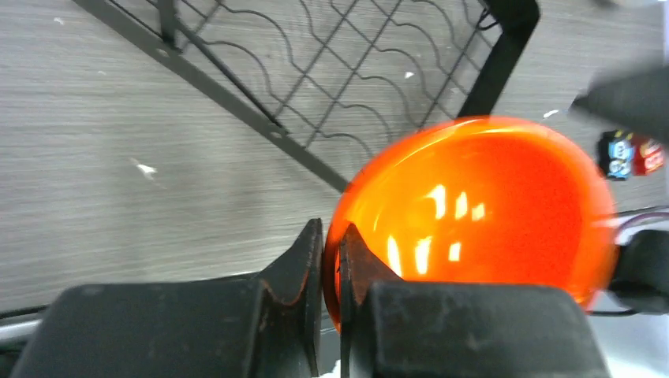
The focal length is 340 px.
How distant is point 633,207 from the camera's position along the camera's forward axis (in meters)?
0.544

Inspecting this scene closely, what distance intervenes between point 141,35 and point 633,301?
0.543 metres

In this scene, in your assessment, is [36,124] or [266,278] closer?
[266,278]

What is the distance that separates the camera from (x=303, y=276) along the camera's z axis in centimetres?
8.6

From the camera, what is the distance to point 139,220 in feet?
0.920

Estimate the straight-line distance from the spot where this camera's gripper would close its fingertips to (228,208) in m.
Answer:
0.183

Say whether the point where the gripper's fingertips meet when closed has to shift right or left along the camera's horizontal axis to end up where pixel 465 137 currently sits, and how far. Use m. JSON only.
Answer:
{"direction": "right", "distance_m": 0.047}

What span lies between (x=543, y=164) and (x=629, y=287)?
0.352m

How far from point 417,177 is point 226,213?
20.8 cm

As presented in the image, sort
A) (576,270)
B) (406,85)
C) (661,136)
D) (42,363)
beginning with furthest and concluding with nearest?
(406,85), (661,136), (576,270), (42,363)

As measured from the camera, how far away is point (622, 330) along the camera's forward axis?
0.532 metres

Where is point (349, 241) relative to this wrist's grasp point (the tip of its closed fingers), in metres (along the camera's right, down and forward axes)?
(0.007, -0.001, -0.034)

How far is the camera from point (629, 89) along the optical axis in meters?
0.191

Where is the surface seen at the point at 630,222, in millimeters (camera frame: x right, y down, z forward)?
(474, 50, 539)

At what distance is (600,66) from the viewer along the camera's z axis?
507mm

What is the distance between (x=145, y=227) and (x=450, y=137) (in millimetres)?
263

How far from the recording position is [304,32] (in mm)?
311

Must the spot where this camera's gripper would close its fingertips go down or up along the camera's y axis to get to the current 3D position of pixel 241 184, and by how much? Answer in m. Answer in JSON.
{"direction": "up", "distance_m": 0.024}

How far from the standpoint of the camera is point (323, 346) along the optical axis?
34.0cm

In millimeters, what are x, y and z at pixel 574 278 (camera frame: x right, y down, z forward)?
(103, 37, 144)

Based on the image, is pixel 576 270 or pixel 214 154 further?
pixel 214 154

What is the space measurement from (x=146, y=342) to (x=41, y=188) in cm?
30.5

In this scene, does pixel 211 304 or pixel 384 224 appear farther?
pixel 384 224

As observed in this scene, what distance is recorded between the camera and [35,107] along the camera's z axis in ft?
0.830

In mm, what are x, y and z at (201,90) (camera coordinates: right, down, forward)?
(-108, -83, 277)

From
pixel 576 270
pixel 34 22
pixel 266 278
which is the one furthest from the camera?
pixel 34 22

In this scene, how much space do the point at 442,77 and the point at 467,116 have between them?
0.052 metres
